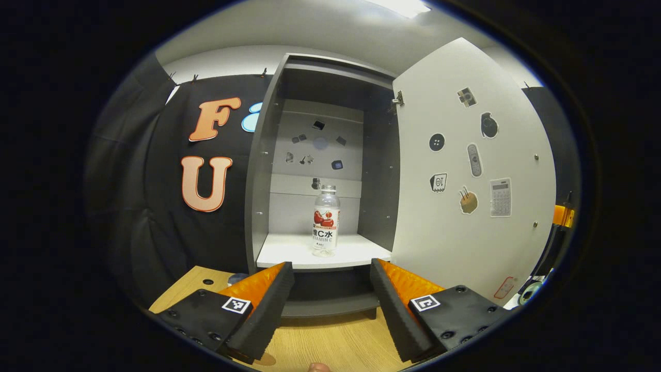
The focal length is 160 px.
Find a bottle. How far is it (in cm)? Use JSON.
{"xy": [327, 203], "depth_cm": 39.6}
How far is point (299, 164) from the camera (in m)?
0.645
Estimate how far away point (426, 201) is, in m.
0.310
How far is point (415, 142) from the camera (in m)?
0.347
